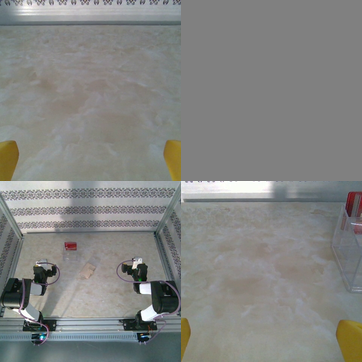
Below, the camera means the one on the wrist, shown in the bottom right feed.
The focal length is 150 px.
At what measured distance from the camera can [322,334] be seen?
0.516 ft

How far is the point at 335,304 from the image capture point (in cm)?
18.2

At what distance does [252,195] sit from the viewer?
1.344 feet

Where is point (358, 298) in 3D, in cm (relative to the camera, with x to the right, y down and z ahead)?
(10.7, 3.3, 18.9)

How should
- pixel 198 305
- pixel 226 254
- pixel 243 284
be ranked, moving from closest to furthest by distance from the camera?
pixel 198 305 → pixel 243 284 → pixel 226 254

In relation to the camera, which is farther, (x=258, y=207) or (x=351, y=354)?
(x=258, y=207)

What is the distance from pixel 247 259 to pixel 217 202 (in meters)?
0.24

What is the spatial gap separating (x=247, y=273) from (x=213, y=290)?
0.172ft

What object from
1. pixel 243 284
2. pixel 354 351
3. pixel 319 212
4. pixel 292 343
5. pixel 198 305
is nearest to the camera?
pixel 354 351

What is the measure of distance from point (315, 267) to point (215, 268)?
14.9 centimetres

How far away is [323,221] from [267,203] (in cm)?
15.0

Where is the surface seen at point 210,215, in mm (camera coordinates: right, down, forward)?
(-140, -130, 334)

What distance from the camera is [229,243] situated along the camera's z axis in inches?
10.28

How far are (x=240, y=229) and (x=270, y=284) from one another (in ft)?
0.49

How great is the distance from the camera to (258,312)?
172 millimetres

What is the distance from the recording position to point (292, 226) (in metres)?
0.30

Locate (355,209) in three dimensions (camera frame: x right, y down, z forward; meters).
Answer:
(0.117, -0.085, 0.213)

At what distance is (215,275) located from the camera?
8.20 inches

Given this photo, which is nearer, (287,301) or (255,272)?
(287,301)

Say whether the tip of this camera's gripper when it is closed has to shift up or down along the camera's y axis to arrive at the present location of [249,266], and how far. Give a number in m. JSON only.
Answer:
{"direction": "up", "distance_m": 0.042}

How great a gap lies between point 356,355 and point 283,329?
0.09m

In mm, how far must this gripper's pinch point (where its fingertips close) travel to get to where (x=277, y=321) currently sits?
76

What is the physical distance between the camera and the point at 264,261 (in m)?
0.23

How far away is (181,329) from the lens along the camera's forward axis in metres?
0.08

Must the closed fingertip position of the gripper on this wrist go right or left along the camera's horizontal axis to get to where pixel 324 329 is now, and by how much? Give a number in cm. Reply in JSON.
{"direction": "right", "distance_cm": 6.2}

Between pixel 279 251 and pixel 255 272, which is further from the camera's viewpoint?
pixel 279 251

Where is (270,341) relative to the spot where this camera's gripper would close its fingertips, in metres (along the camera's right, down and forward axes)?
(0.005, 0.036, 0.057)
